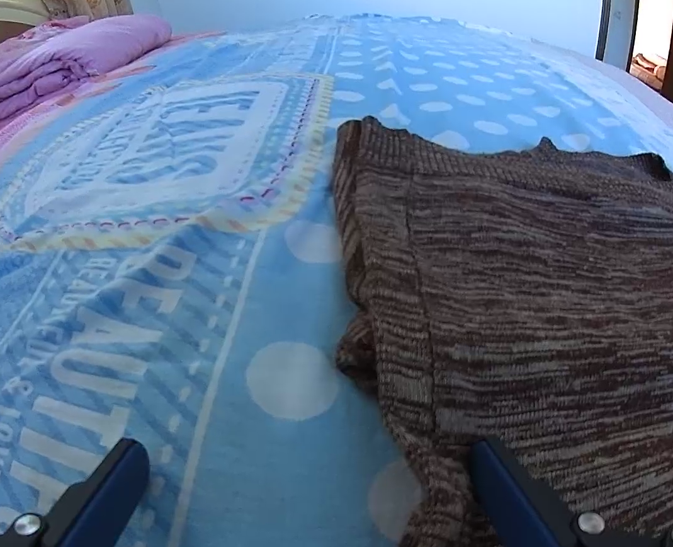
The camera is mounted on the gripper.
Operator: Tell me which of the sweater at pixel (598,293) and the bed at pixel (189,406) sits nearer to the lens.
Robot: The bed
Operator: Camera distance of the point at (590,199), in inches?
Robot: 8 inches
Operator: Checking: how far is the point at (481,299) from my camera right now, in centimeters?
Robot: 14 centimeters
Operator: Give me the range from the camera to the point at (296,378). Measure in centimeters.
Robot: 12 centimeters
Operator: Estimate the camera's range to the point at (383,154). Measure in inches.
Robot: 8 inches
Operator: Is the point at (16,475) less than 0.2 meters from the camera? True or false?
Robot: True
